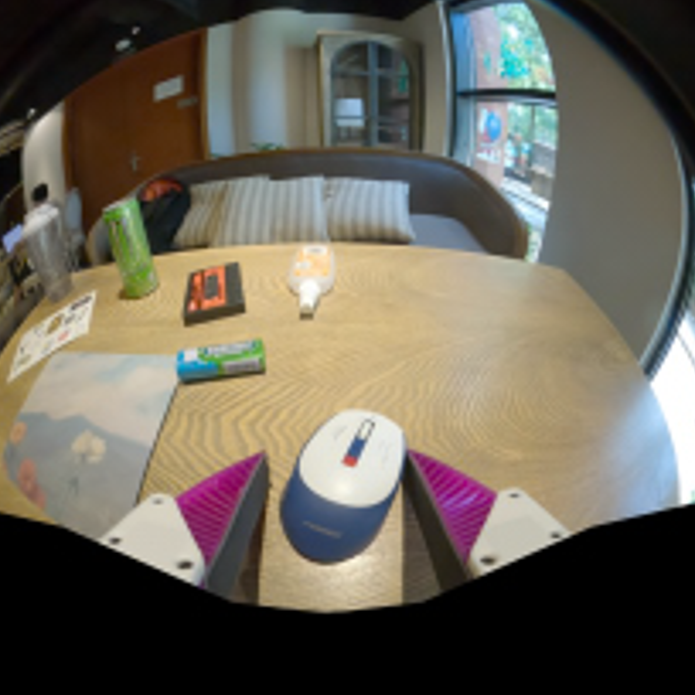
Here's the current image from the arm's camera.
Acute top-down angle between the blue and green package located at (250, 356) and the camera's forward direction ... 78 degrees
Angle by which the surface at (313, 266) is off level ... 4 degrees
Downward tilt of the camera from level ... 42 degrees
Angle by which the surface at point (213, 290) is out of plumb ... 89 degrees
